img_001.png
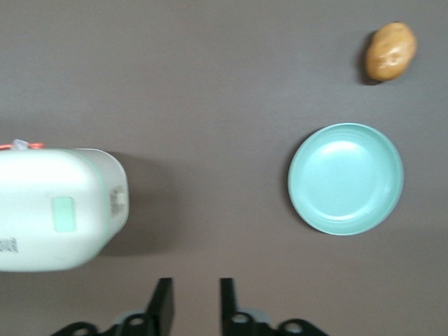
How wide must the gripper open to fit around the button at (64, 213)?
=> 1.1 in
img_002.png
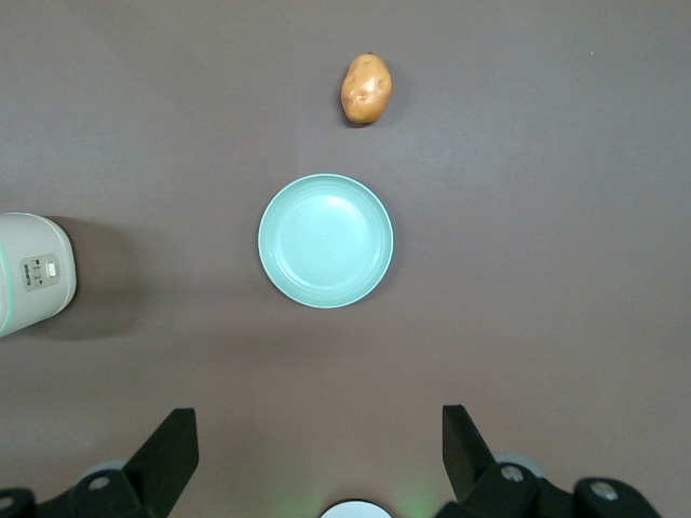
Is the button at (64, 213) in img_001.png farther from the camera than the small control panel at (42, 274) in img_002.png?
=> No
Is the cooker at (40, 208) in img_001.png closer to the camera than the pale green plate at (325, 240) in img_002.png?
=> Yes
